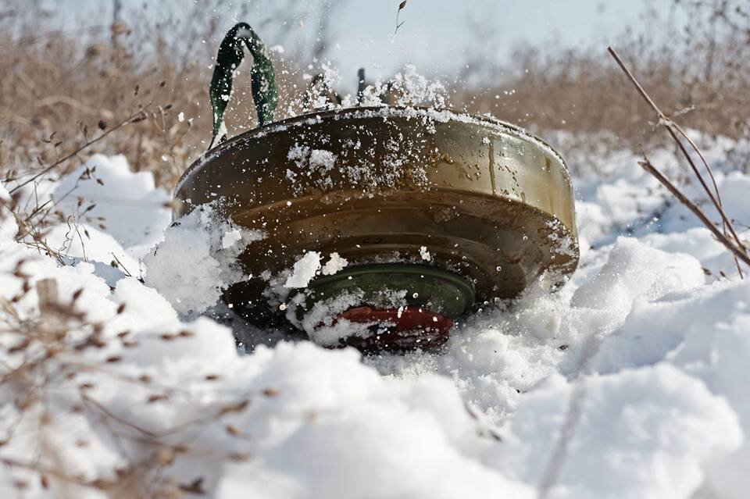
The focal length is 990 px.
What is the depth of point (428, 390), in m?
0.59
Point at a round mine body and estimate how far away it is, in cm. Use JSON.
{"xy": [393, 207], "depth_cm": 76.0}
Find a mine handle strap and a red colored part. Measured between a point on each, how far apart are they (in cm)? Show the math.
Mine handle strap: pixel (257, 77), depth ≈ 87.1 cm
Red colored part: pixel (399, 328), depth ≈ 84.7 cm
Offset in the image plane ≈ 25.1 cm
Depth offset = 87.1 - 84.7 = 2.4 cm
Total distance = sqrt(offset in the image plane^2 + depth offset^2) = sqrt(25.1^2 + 2.4^2) = 25.2 cm
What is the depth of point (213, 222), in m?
0.80
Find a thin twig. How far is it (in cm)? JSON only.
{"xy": [694, 169], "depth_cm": 76.9}
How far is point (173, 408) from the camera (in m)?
0.59
